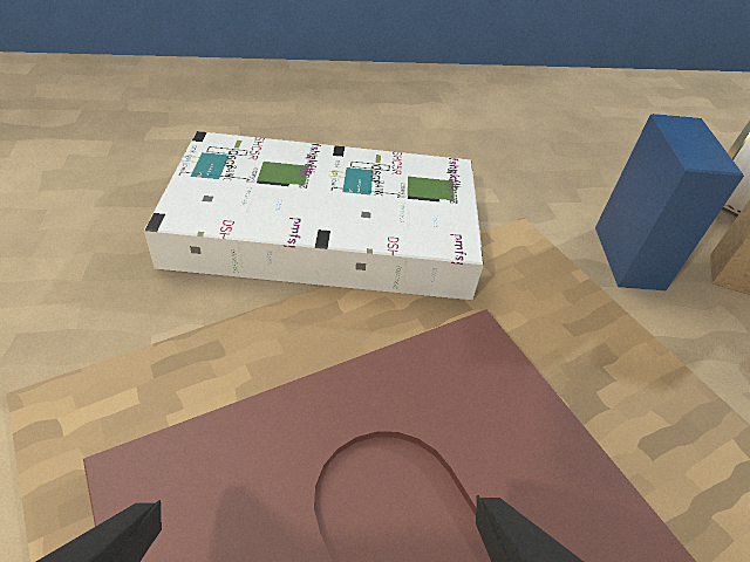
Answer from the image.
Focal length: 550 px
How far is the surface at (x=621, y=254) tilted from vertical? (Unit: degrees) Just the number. 0
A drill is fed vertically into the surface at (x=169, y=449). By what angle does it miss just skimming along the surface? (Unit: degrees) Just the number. 90
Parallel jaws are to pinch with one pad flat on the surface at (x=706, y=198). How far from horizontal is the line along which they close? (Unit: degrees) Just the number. 0
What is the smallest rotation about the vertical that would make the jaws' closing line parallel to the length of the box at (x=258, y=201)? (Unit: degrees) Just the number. 5
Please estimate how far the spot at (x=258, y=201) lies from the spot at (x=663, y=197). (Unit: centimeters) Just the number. 18
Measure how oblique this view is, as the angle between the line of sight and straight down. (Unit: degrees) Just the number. 44
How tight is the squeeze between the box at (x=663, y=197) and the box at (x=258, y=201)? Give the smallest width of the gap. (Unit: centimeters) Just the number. 7
